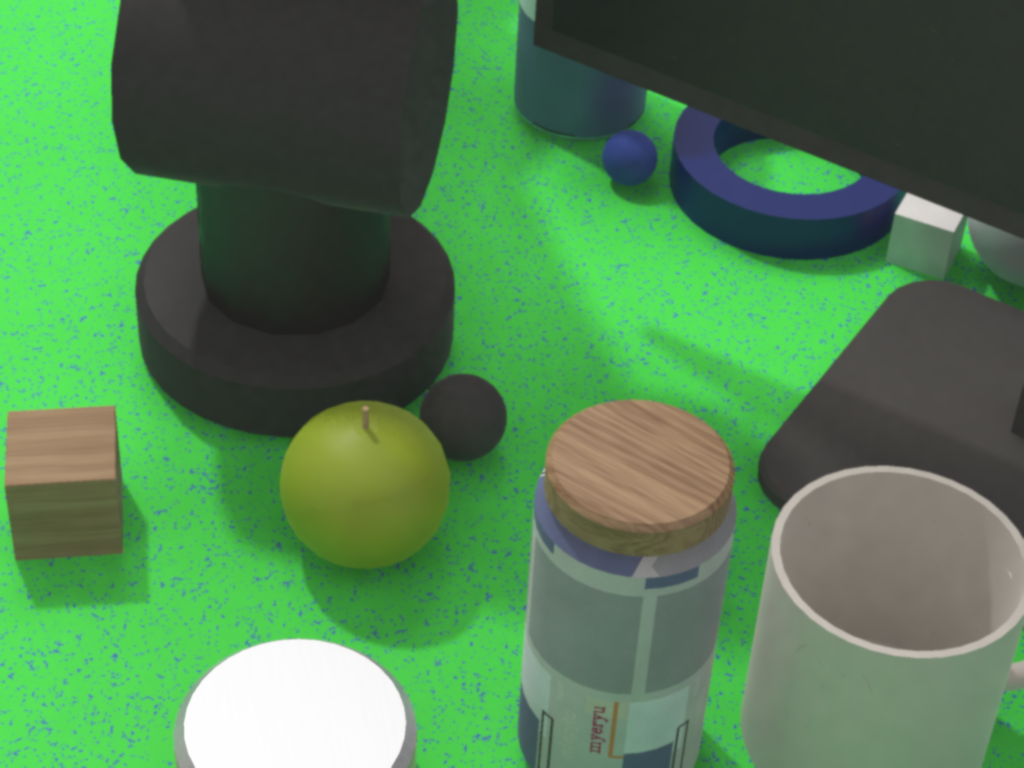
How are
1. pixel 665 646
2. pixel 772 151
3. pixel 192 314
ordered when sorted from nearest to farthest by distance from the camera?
pixel 665 646 < pixel 192 314 < pixel 772 151

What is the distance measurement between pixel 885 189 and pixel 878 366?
0.11m

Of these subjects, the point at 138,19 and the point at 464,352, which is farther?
the point at 464,352

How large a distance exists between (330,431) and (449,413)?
6.9 centimetres

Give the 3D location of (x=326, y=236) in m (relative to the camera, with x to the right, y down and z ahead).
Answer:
(-0.075, -0.059, 0.913)

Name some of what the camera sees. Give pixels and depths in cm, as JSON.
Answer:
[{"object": "jar", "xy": [625, 588], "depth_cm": 73.1}]

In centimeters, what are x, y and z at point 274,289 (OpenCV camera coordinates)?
(-9.7, -3.9, 92.7)

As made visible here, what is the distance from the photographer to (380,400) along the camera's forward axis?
94.6 centimetres

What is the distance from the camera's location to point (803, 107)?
2.977 feet

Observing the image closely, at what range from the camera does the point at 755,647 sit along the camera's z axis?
814mm

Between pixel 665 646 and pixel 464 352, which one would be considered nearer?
pixel 665 646

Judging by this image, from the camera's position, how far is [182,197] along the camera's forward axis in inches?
41.95

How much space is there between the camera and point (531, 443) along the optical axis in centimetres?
95.3

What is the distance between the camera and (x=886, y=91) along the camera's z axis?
2.889 feet

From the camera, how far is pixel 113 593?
880 mm

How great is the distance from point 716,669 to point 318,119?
258mm

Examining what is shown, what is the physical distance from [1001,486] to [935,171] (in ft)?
0.45

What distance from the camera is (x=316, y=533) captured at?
86.5 cm
